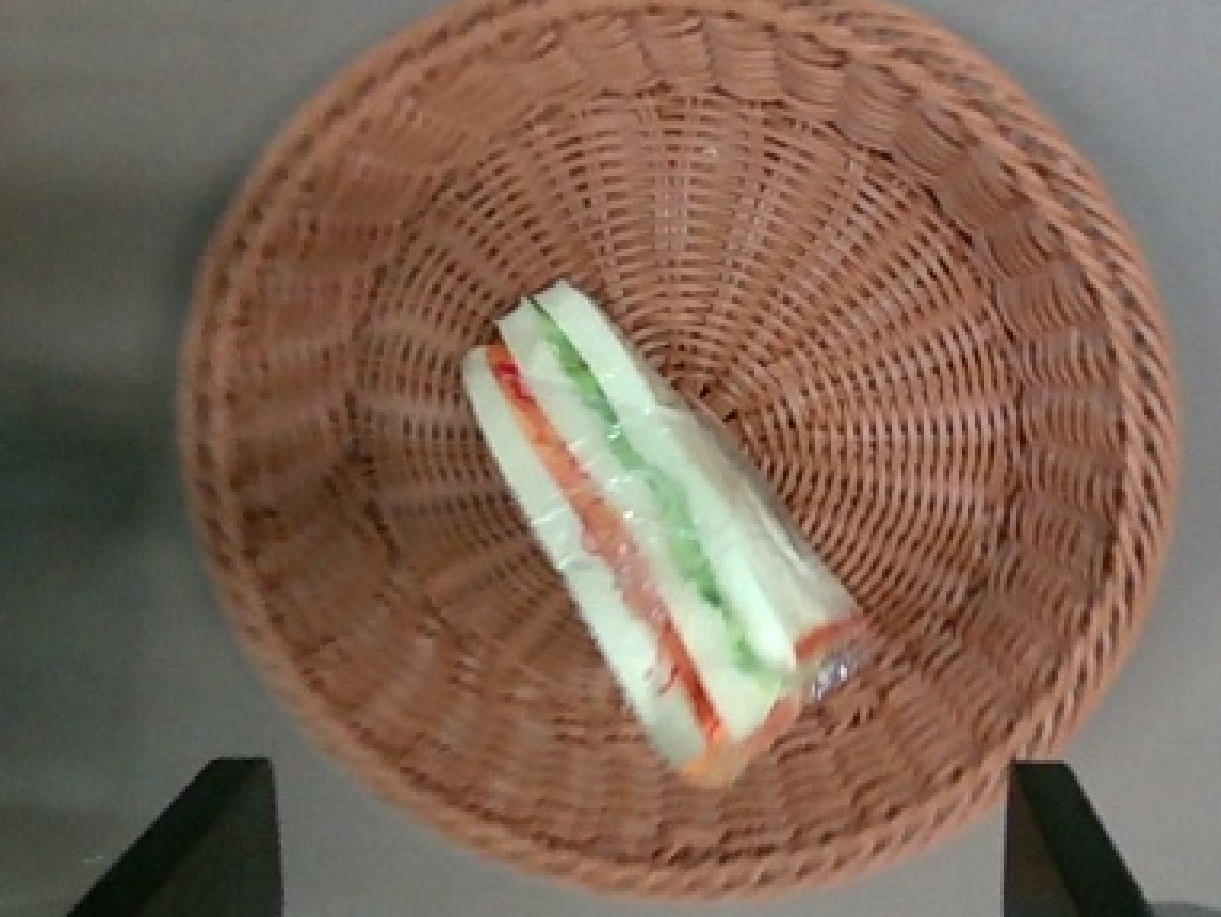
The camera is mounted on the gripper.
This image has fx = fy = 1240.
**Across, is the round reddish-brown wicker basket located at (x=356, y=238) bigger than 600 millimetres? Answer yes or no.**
no

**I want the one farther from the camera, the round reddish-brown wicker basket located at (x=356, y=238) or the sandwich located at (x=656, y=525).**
round reddish-brown wicker basket

